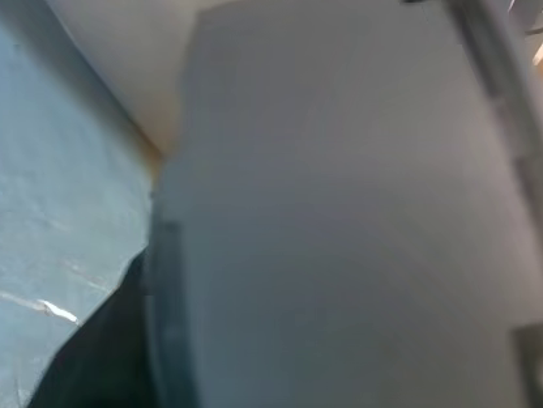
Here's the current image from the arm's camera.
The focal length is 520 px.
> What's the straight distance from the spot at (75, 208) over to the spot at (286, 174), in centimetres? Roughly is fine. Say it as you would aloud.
Forty-four centimetres.
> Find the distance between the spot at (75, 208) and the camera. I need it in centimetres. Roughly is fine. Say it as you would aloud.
Forty-seven centimetres.
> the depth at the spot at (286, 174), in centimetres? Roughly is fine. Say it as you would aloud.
Six centimetres.
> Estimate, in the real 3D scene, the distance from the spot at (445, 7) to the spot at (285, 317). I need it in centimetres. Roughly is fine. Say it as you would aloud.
Five centimetres.
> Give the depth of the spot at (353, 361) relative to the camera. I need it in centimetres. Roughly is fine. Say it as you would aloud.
Six centimetres.
